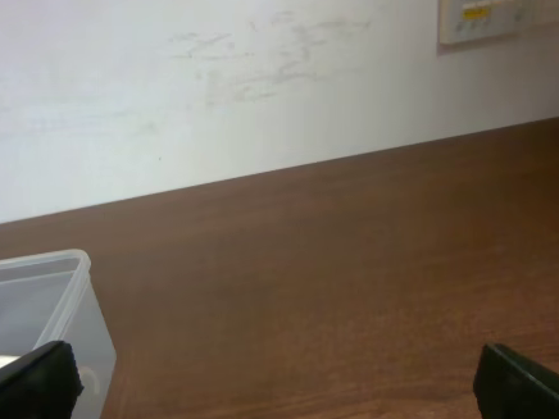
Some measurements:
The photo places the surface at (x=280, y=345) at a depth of 12.9 inches.
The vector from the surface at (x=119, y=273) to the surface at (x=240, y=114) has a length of 10.9 inches.
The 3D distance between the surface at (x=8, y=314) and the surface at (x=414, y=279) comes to 13.1 inches.
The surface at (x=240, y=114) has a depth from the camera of 23.2 inches.
